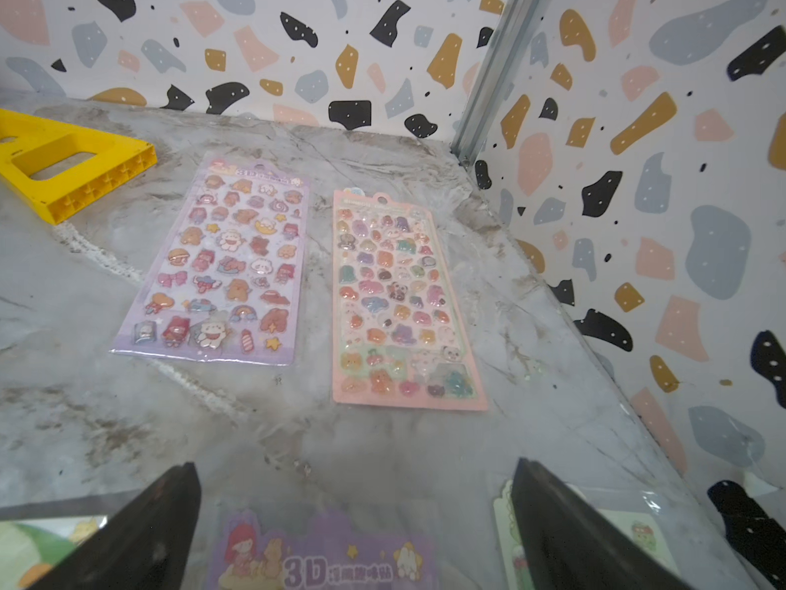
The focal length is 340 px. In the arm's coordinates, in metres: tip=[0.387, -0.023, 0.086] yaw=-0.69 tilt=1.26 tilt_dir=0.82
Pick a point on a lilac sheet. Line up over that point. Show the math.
Lilac sheet: at (217, 262)
Spot straight below the gripper: (327, 539)
Gap right in the image: about -0.086 m
Gap up in the image: about 0.144 m
Image right, in the arm's axes = (cos(yaw), sin(yaw)) = (cos(-0.69), sin(-0.69)) = (0.771, -0.637)
Image up, in the arm's axes = (-sin(yaw), cos(yaw)) = (0.637, 0.771)
Move = gap right * image right + gap up * image up = -0.086 * (0.771, -0.637) + 0.144 * (0.637, 0.771) = (0.025, 0.166) m
Target = tip + move = (0.387, -0.023) + (0.025, 0.166) = (0.412, 0.143) m
Distance to move = sqrt(0.025^2 + 0.166^2) = 0.168 m
Lined up already (within 0.02 m)? 0.168 >= 0.02, so no
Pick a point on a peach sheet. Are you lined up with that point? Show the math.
Peach sheet: at (397, 302)
Spot straight below the gripper: (327, 539)
Gap right in the image: about 0.041 m
Gap up in the image: about 0.132 m
Image right, in the arm's axes = (cos(yaw), sin(yaw)) = (cos(-0.69), sin(-0.69)) = (0.771, -0.637)
Image up, in the arm's axes = (-sin(yaw), cos(yaw)) = (0.637, 0.771)
Move = gap right * image right + gap up * image up = 0.041 * (0.771, -0.637) + 0.132 * (0.637, 0.771) = (0.116, 0.076) m
Target = tip + move = (0.387, -0.023) + (0.116, 0.076) = (0.503, 0.053) m
Distance to move = sqrt(0.116^2 + 0.076^2) = 0.139 m
Lined up (within 0.02 m)? 0.139 >= 0.02, so no
